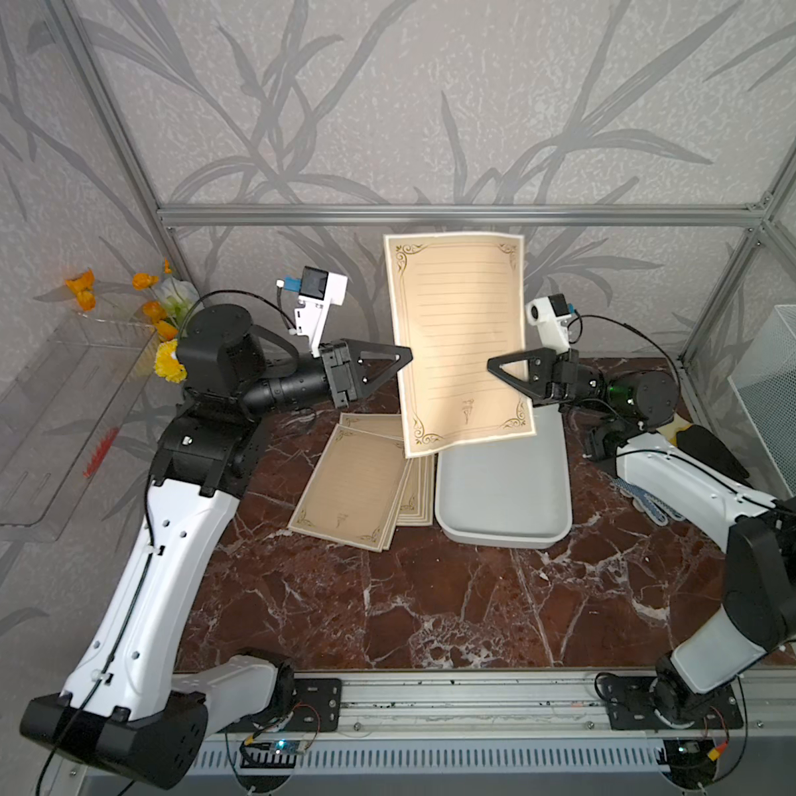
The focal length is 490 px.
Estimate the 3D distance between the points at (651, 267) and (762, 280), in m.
0.214
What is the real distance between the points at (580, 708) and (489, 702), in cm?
14.3
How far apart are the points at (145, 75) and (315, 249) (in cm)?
38.9
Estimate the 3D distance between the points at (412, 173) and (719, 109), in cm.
54.3
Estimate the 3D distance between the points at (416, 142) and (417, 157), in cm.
2.6
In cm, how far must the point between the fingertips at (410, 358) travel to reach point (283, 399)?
14.5
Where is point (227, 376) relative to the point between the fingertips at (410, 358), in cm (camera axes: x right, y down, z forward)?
-16.0, 2.5, -11.3
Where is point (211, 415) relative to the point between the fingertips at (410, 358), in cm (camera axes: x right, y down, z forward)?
-19.2, 6.2, -7.3
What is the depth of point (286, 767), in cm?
72.2
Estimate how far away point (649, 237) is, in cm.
102.7
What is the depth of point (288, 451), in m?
1.055
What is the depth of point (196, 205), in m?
0.958
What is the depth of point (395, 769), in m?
0.706
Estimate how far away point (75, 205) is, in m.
0.778
